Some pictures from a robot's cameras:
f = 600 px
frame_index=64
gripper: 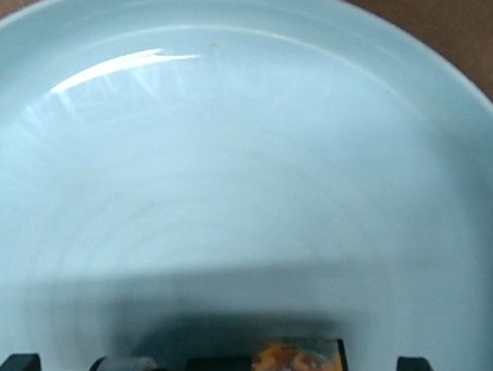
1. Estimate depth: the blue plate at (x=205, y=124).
Approximately 14.8 cm.
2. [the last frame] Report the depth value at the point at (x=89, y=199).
Approximately 15.6 cm.
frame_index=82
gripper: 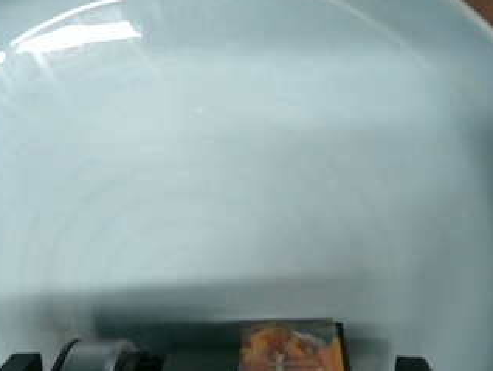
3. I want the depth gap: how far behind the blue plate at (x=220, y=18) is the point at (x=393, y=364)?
Approximately 2.5 cm.
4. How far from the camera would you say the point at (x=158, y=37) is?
Approximately 12.8 cm.
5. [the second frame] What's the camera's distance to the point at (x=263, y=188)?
Approximately 13.8 cm.
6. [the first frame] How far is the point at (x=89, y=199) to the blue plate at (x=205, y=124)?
Approximately 3.6 cm.
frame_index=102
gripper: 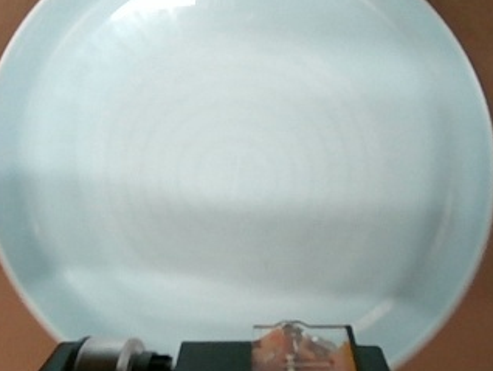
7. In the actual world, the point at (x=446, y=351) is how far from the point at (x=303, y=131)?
Approximately 11.1 cm.
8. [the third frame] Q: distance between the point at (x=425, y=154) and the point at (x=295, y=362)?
Approximately 10.9 cm.
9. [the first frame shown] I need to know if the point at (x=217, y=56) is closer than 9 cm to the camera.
No.
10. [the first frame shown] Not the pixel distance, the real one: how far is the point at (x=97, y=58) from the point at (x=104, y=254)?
Approximately 5.1 cm.
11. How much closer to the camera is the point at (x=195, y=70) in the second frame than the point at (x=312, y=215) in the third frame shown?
9.9 cm.
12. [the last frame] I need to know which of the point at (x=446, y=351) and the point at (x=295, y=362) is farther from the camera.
The point at (x=446, y=351).
